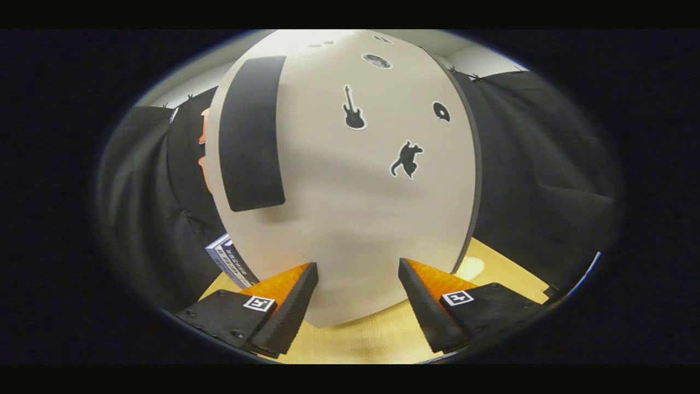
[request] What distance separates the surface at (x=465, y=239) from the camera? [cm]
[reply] 33.5
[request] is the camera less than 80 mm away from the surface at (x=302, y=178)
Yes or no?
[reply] No.
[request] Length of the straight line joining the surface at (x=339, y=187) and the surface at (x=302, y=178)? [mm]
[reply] 38
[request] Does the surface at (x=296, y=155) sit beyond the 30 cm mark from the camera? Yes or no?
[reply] No.
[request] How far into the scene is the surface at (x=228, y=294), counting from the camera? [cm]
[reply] 7.6
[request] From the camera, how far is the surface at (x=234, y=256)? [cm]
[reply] 37.7
